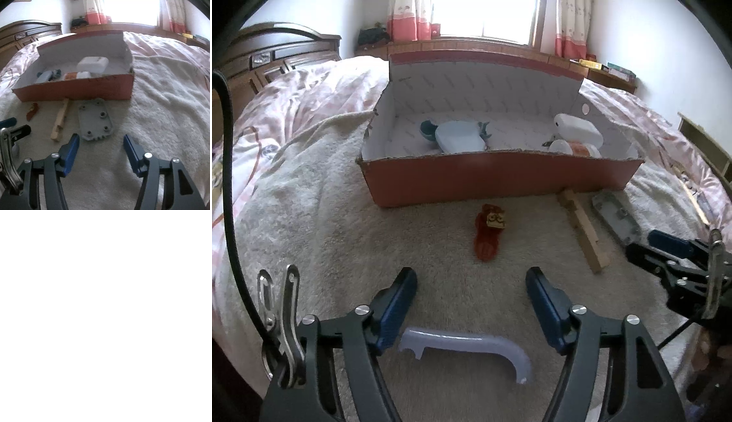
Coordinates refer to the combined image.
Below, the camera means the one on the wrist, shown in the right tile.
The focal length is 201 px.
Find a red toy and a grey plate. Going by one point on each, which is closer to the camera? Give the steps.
Red toy: pixel (488, 233), depth ~ 13.4 cm
Grey plate: pixel (617, 219), depth ~ 15.7 cm
Depths: 13.4 < 15.7
Answer: red toy
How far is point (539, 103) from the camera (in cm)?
25.4
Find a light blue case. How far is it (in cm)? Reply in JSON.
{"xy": [460, 138], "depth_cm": 16.7}
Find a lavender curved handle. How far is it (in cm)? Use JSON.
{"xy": [466, 348], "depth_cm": 8.3}
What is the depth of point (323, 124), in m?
0.210
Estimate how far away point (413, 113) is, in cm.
23.7
